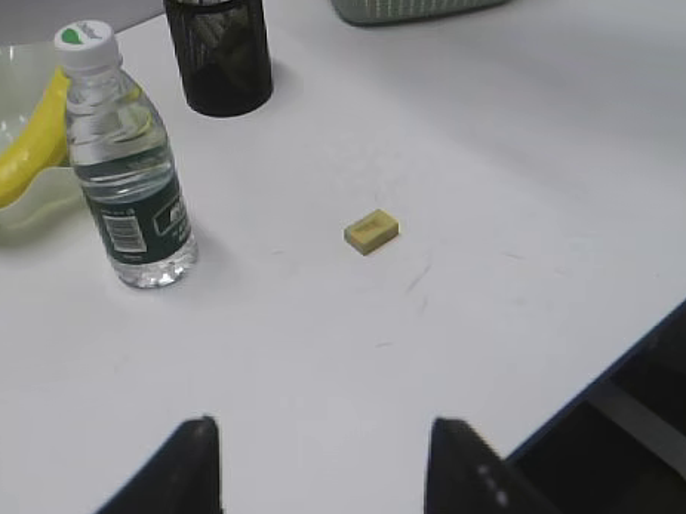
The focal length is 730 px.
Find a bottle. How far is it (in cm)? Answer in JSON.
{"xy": [129, 169], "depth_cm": 41.9}
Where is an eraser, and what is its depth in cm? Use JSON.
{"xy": [369, 228], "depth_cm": 49.4}
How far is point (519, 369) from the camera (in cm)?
42.1
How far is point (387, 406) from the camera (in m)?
0.411
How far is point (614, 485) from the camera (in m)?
1.126
